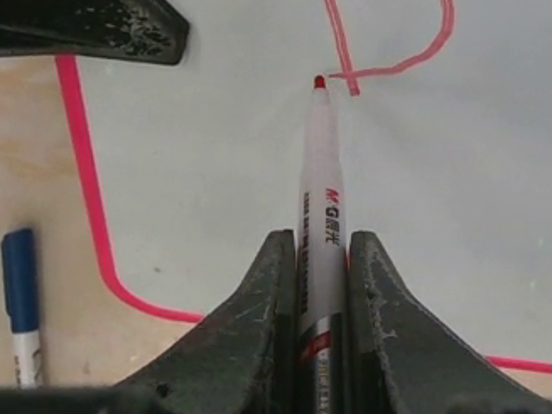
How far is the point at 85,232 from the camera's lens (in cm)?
32.0

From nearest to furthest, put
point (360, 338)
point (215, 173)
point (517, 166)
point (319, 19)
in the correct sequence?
point (360, 338) < point (319, 19) < point (517, 166) < point (215, 173)

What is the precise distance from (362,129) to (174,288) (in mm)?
109

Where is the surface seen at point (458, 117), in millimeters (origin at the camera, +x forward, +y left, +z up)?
(196, -50, 25)

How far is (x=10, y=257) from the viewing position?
312mm

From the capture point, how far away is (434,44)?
179 mm

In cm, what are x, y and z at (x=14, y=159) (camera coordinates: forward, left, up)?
(32.1, 11.0, 2.1)

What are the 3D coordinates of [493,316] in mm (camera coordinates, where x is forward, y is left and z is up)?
(265, -80, -40)

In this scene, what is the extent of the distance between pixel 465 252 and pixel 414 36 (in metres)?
0.089

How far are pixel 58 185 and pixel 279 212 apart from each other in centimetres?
12.5

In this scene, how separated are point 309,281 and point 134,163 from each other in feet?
0.432

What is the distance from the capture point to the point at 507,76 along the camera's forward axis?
183 mm

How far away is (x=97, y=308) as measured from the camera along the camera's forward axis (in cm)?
32.0

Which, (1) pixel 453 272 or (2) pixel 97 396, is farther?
(1) pixel 453 272

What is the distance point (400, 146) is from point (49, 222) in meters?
0.174

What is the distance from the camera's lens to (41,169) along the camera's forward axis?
0.321 m

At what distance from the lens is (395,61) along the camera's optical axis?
18.5 centimetres

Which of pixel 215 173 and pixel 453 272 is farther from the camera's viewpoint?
pixel 453 272

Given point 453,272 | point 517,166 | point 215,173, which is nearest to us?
point 517,166

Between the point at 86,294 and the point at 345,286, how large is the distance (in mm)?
231

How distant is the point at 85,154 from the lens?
23.1 centimetres

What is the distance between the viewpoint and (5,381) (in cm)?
32.3
